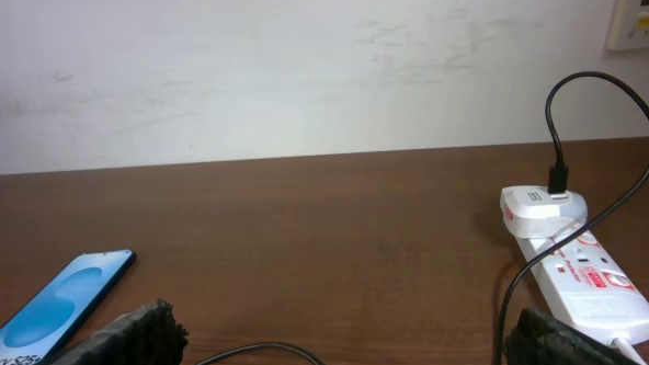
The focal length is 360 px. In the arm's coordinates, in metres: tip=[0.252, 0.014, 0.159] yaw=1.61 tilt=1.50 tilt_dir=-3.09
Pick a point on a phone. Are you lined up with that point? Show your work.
Phone: pixel (42, 326)
Where the gripper would land, going straight down: below the picture
Error right in the picture: about -0.304 m
Error up in the picture: about 0.158 m
Picture right, in the arm's axes = (cos(yaw), sin(yaw)) = (cos(1.61), sin(1.61)) = (-0.039, 0.999)
Picture up, in the arm's axes = (-sin(yaw), cos(yaw)) = (-0.999, -0.039)
Move = error right * picture right + error up * picture up = -0.304 * (-0.039, 0.999) + 0.158 * (-0.999, -0.039) = (-0.146, -0.310) m
Goal = tip + move = (0.252, 0.014) + (-0.146, -0.310) = (0.106, -0.296) m
Length of the move = sqrt((-0.146)^2 + (-0.310)^2) = 0.343 m
Lined up (within 0.02 m)? 0.343 >= 0.02, so no
